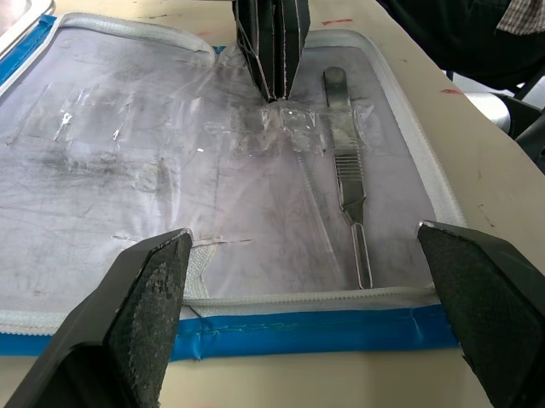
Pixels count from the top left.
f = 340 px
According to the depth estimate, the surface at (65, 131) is 12.9 cm from the camera.
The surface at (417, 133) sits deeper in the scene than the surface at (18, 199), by 2.2 cm.
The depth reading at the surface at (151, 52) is 16.9 cm.
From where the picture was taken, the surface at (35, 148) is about 12.1 cm away.
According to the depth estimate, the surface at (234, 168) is 12.2 cm from the camera.
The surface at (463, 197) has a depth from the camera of 11.7 cm.
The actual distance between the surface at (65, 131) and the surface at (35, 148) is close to 1.3 cm.
